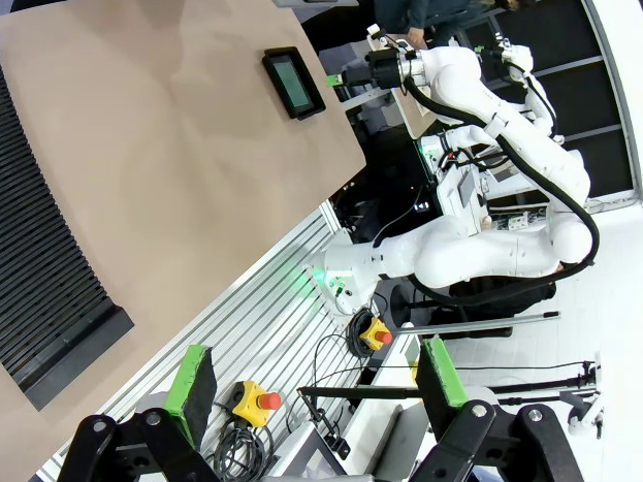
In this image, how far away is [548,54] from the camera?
11.688 feet

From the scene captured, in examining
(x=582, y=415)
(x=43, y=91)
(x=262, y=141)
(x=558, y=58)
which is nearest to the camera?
(x=43, y=91)

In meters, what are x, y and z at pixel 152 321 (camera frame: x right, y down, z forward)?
(-0.249, 0.118, 0.505)

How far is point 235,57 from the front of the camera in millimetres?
743

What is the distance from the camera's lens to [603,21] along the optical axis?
2891mm

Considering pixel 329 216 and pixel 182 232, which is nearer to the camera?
pixel 182 232

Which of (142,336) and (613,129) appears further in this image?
(613,129)

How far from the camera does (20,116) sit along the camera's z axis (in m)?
0.378

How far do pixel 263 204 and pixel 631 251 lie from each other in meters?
4.380

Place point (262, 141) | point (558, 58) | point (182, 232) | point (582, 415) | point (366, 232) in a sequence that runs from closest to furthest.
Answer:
point (182, 232), point (262, 141), point (582, 415), point (366, 232), point (558, 58)

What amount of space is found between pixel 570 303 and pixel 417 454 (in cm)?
321.0

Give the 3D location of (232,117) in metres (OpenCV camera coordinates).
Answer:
(-0.177, -0.248, 0.708)

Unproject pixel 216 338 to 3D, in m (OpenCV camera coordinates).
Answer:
(-0.224, 0.206, 0.758)

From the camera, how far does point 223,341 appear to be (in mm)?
771

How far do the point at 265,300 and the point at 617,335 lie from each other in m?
3.282

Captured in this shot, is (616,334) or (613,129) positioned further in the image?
(613,129)

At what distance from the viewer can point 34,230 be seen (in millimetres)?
370

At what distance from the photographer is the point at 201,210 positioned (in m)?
0.617

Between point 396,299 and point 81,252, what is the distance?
2.549 meters

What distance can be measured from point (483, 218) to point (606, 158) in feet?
9.237

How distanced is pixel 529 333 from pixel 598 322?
0.717 m

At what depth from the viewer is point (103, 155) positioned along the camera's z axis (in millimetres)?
484

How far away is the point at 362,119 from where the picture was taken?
8.558 ft
